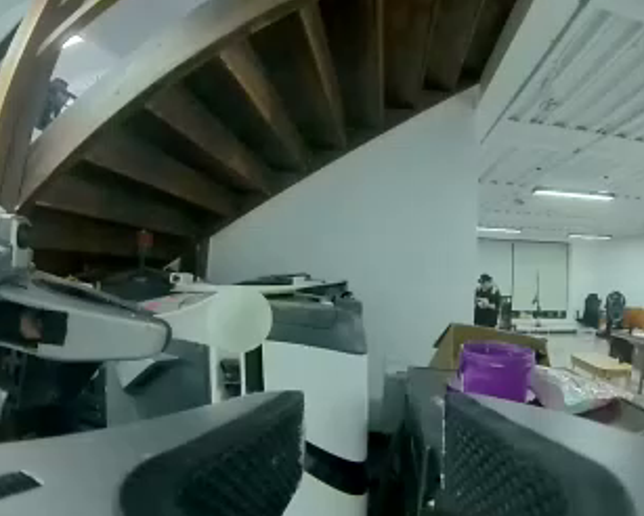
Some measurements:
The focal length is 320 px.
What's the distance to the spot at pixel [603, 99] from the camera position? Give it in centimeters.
174.8

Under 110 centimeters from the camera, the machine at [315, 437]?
Yes

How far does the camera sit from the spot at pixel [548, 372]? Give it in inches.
26.7

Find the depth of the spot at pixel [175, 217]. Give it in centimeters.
183.4

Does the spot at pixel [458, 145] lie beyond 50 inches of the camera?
Yes

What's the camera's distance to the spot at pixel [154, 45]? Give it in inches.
32.3

